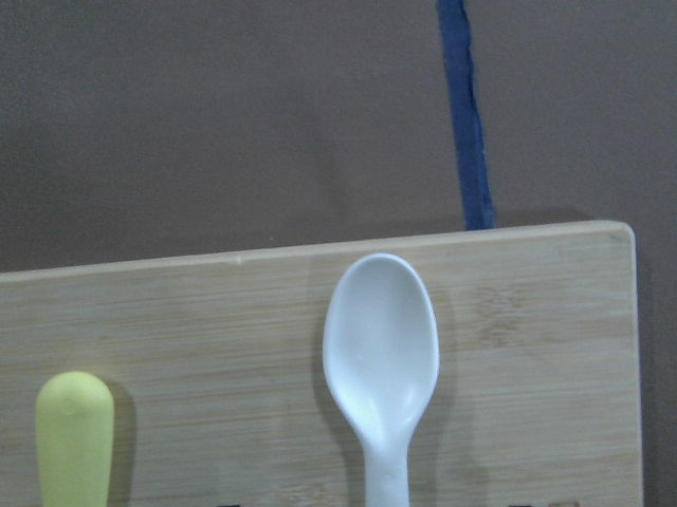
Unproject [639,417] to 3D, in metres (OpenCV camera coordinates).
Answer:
(0.091, 0.049, 0.149)

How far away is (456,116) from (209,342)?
0.106m

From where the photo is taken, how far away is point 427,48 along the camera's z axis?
0.517ft

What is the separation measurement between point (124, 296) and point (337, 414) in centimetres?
7.4

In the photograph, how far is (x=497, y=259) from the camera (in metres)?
0.145

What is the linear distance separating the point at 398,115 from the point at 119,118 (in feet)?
0.299

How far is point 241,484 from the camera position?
0.153 metres

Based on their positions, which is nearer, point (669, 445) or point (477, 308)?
point (477, 308)

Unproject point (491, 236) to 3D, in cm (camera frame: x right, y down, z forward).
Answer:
(4.5, -0.6, 14.5)

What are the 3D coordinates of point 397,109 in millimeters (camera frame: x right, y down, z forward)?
(19, -48, 159)

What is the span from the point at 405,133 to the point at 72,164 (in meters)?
0.110

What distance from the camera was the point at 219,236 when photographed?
6.42 inches

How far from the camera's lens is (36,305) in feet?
0.491

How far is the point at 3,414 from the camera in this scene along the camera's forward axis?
0.500 ft

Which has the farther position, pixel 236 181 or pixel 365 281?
pixel 236 181

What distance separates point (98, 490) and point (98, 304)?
0.057 meters

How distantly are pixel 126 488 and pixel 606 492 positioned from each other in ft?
0.488

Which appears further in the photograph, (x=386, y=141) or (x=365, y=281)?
(x=386, y=141)

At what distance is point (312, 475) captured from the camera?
15.3 cm

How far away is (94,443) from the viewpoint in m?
0.146

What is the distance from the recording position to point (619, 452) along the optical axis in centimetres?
14.9
